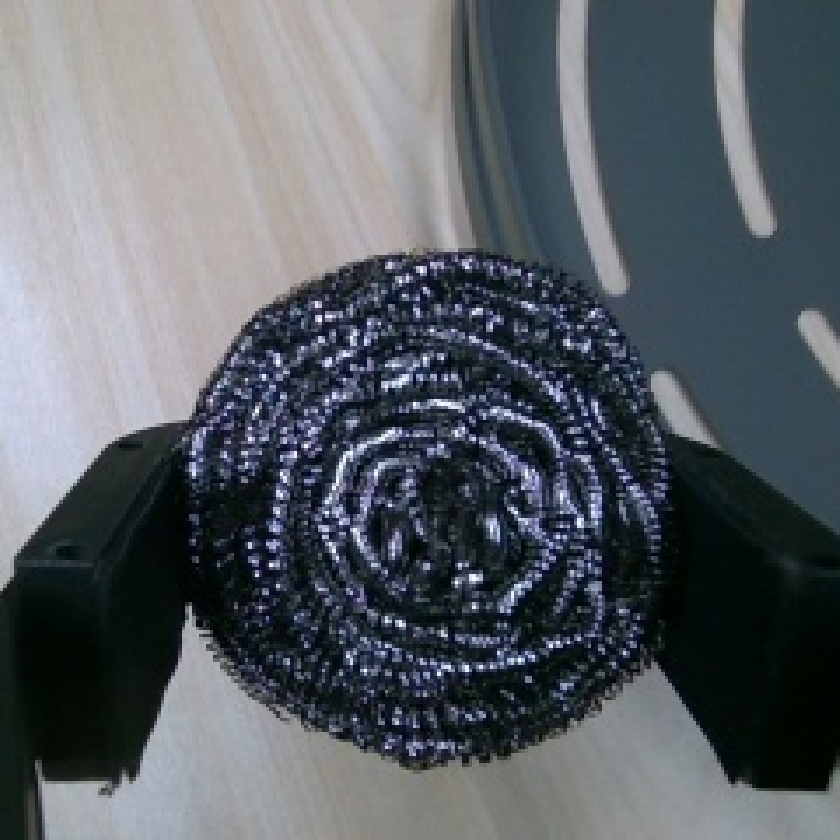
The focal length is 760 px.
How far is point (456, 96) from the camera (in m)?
0.20
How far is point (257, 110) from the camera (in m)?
0.20
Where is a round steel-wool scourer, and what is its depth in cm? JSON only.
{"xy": [428, 481], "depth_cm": 6.7}
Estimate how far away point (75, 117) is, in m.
0.20
